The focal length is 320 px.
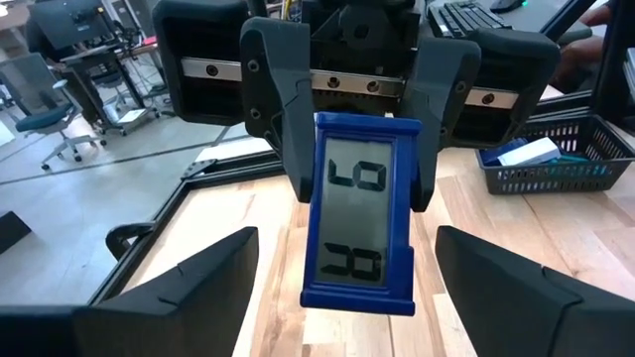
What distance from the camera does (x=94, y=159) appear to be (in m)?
3.597

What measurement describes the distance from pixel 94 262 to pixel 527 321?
97.94 inches

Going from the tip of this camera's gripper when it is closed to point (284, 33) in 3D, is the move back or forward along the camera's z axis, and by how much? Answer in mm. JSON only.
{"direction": "forward", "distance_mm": 20}

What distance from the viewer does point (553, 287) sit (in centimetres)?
6.4

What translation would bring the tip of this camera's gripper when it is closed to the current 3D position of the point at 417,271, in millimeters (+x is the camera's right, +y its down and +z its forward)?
(96, 79, 241)

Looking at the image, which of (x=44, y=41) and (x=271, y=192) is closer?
(x=271, y=192)

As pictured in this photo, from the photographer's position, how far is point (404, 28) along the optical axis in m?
0.145

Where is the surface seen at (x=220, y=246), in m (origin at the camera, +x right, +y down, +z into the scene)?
(-0.027, 0.017, 0.087)

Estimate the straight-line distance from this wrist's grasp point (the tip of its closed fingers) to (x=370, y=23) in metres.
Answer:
0.096

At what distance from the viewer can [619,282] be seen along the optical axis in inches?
11.31

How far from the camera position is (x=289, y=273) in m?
0.392

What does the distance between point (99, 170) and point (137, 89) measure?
1.740 metres

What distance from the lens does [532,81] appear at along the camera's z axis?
0.500 ft

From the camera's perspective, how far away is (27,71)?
134.21 inches

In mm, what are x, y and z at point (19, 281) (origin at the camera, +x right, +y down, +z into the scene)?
(-1929, 638, 2040)

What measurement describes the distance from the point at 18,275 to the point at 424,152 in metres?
2.915

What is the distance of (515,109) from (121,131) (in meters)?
4.739

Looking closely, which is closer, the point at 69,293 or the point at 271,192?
the point at 271,192

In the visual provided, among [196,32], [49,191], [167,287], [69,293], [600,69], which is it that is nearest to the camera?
[167,287]

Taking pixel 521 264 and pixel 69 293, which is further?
pixel 69 293

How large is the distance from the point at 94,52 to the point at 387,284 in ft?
15.414

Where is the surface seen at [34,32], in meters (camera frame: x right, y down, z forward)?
(-3.062, -1.599, 3.410)

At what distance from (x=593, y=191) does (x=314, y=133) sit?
42.5 cm

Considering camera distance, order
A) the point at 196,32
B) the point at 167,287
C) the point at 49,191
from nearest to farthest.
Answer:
the point at 167,287
the point at 196,32
the point at 49,191

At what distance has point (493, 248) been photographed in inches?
3.37

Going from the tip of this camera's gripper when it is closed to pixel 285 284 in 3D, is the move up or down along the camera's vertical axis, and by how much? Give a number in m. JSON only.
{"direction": "down", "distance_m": 0.102}

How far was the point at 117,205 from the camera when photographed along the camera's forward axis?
2.558m
